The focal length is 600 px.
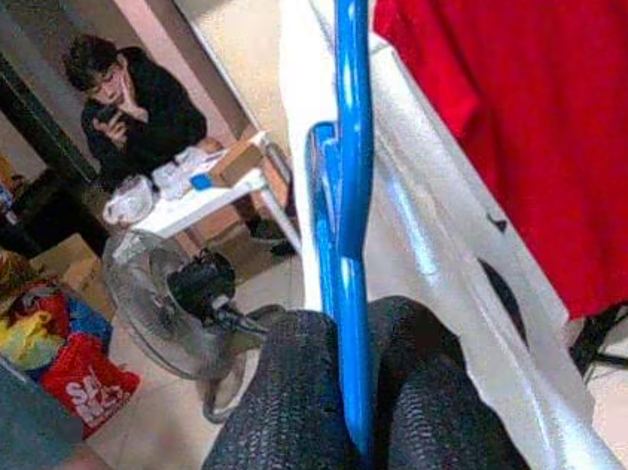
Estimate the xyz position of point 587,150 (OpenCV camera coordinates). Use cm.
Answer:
(39.2, -12.0, 87.7)

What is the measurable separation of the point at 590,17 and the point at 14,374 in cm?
103.7

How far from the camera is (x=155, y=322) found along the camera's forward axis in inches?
54.38

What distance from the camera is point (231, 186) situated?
61.58 inches

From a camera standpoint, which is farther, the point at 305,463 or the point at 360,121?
the point at 360,121

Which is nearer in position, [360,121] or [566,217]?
[360,121]

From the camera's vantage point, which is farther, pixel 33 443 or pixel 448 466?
pixel 33 443

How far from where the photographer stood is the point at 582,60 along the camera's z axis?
2.732 ft

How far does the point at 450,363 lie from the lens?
7.7 centimetres

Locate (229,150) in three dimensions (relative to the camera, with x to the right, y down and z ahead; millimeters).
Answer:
(-230, -228, 1645)

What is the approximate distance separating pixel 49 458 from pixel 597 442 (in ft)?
3.450

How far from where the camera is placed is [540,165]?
0.882 meters

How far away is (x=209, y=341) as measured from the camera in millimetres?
1443

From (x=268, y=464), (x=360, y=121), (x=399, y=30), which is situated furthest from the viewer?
(x=399, y=30)

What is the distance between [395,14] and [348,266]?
802 millimetres

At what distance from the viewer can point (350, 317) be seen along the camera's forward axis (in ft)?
0.246

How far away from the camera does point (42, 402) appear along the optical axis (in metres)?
1.018

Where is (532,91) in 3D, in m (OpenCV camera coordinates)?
(0.301, -0.197, 0.847)

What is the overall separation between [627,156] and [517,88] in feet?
0.642

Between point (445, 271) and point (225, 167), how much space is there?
1424 millimetres

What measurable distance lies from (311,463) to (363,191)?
0.117 feet

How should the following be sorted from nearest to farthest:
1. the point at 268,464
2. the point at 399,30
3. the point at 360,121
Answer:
the point at 268,464 → the point at 360,121 → the point at 399,30

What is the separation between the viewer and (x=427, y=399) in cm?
6.8
